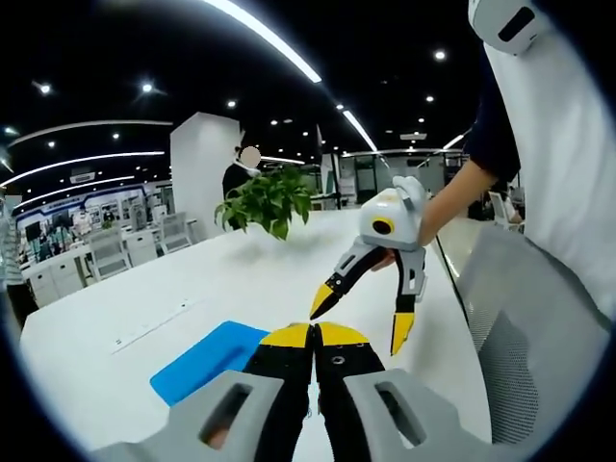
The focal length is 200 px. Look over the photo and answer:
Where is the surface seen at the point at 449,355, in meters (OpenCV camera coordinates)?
(0.197, 0.178, 0.199)

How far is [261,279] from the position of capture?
1.787 ft

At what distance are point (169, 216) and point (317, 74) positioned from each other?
2.80m

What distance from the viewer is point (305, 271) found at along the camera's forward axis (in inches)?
22.76

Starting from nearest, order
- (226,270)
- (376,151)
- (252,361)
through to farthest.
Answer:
(252,361) → (226,270) → (376,151)

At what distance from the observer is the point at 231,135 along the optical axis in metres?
3.38

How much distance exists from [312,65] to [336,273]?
8.940 feet

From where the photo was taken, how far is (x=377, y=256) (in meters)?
0.27

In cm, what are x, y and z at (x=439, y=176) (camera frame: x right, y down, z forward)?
(374.6, -161.0, 499.1)

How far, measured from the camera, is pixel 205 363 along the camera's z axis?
21.2 cm

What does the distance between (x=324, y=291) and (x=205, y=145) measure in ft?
11.61

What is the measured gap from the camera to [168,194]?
4.89 metres

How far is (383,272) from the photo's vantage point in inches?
20.27

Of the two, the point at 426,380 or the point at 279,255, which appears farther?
the point at 279,255

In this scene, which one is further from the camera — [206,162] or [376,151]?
[376,151]

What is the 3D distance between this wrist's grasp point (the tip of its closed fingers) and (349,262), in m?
0.16

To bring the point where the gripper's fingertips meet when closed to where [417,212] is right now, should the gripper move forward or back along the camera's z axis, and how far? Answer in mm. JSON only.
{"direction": "forward", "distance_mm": 100}

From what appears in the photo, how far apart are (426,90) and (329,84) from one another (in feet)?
6.60

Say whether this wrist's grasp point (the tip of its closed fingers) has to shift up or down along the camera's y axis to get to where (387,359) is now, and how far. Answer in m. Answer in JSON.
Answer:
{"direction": "down", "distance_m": 0.121}

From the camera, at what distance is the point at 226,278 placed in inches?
22.12

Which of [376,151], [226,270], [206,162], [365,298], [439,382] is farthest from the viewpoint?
[376,151]

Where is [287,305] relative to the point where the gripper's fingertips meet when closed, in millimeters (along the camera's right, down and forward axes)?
(-56, 99, 292)

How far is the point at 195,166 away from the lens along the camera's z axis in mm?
2846

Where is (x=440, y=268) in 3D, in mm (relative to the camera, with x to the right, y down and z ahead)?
(355, 102, 476)

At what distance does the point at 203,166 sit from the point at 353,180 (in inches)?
159.21

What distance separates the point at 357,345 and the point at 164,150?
5737mm

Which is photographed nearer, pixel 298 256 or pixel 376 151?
pixel 298 256
